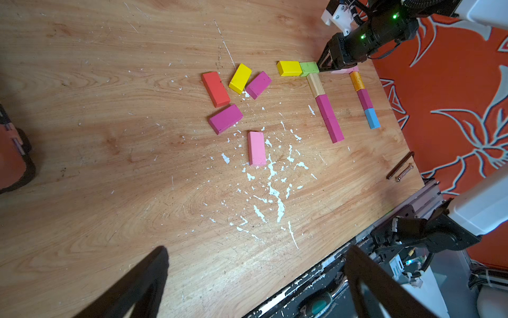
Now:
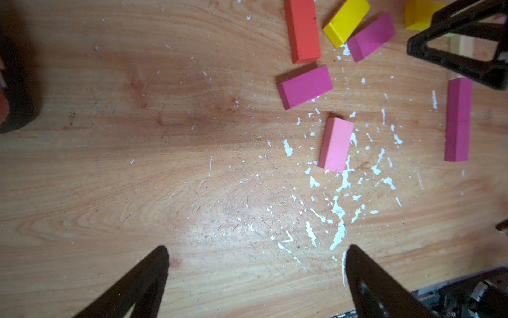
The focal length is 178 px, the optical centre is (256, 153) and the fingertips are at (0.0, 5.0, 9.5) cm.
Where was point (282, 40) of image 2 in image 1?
[204, 96]
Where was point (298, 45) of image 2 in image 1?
[214, 96]
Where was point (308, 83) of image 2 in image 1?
[227, 116]
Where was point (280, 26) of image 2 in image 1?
[201, 89]
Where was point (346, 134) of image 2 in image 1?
[260, 140]
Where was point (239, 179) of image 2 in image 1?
[195, 186]
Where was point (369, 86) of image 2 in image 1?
[268, 110]
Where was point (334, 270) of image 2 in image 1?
[286, 238]
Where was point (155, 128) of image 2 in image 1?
[127, 165]
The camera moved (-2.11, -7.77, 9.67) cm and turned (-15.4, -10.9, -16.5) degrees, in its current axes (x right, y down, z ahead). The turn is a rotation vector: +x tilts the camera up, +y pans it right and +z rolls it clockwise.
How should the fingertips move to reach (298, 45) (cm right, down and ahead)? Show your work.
In image 1: (214, 96)
Lens distortion: small
Corrected for the turn = (214, 96) rotated by (15.4, 10.9, 16.5) degrees = (272, 33)
Parallax in x = 272 − 298 = -26 px
Pixels from centre = 272 − 256 = 16 px
Depth = (focal length × move right − pixels from centre × move ahead) ÷ parallax = (178 × (-2.11) − 16 × 9.67) ÷ (-26) = (-375.58 − 154.72) ÷ (-26) = -530.3 ÷ (-26) = 20.4 cm
Right of the camera ≈ 4.8 cm
Down from the camera ≈ -11.6 cm
Offset = (right, down, depth) − fingertips = (4.8, -11.6, 20.4) − (0.0, 5.0, 9.5) = (4.8, -16.6, 10.9) cm
Between the fingers? no
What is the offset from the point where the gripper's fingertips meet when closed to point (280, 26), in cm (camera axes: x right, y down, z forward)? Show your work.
In image 1: (201, 89)
Lens distortion: small, but non-square pixels can throw off triangulation
Depth by eye ≈ 20.1 cm
Right of the camera ≈ 2.7 cm
Down from the camera ≈ -13.5 cm
Offset = (right, down, depth) − fingertips = (2.7, -13.5, 20.1) − (0.0, 5.0, 9.5) = (2.7, -18.5, 10.6) cm
Between the fingers? no
